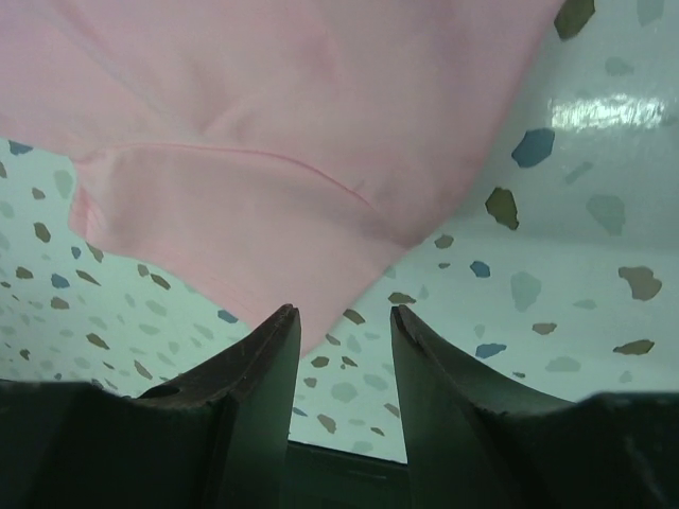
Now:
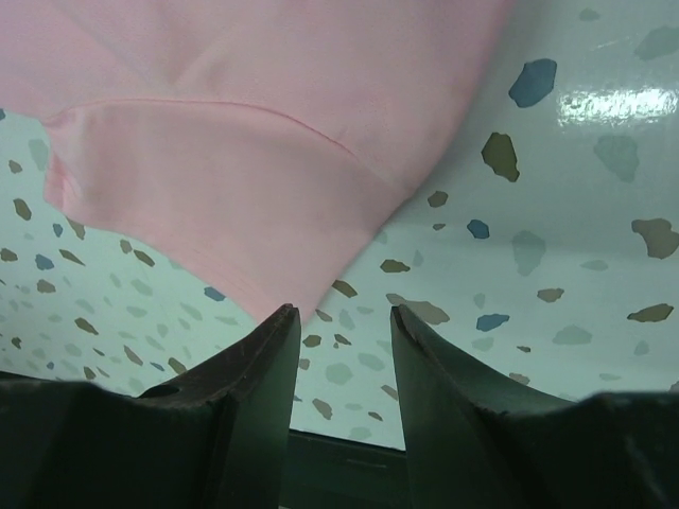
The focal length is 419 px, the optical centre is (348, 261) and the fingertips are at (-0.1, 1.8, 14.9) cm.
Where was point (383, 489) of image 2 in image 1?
[383, 499]
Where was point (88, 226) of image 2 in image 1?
[108, 251]
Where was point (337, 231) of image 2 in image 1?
[349, 267]
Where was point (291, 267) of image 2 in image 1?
[304, 296]
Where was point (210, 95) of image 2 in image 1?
[237, 145]
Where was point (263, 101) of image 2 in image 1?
[288, 152]
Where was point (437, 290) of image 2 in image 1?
[441, 320]
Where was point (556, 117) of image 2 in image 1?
[553, 176]
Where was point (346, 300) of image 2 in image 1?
[354, 327]
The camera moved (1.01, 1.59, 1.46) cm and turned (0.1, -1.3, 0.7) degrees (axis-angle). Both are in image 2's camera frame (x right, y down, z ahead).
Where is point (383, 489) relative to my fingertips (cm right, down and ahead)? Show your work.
Match in image 1: (383, 499)
Lens distortion: small, but there's too little parallax to triangulate reliably
Estimated depth ≈ 29.6 cm
Right of the camera ≈ 2.5 cm
Down from the camera ≈ 16.3 cm
Offset = (right, down, depth) - fingertips = (2.5, 16.3, 29.6) - (-0.1, 1.8, 14.9) = (2.6, 14.5, 14.7) cm
Is that point where the fingertips would close? no
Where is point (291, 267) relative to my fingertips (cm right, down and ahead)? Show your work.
Match in image 1: (304, 296)
Lens distortion: small
Corrected for the turn = (304, 296) rotated by (-0.1, 1.3, -0.7) degrees = (314, 297)
Parallax in y = 297 - 267 = 30 px
Pixels from centre = 297 - 261 = 36 px
Depth = (focal length · move down - pixels from centre · move ahead) / parallax = (419 · 1.59 - 36 · 1.46) / 30 = (666.21 - 52.56) / 30 = 613.65 / 30 = 20.5 cm
Right of the camera = (x - centre x) · depth / focal length = (291 - 348) · 20.5 / 419 = -2.8 cm
Down from the camera = (y - centre y) · depth / focal length = (267 - 261) · 20.5 / 419 = 0.3 cm
Offset = (right, down, depth) - fingertips = (-2.8, 0.3, 20.5) - (-0.1, 1.8, 14.9) = (-2.7, -1.5, 5.6) cm
Is that point where the fingertips would close? no
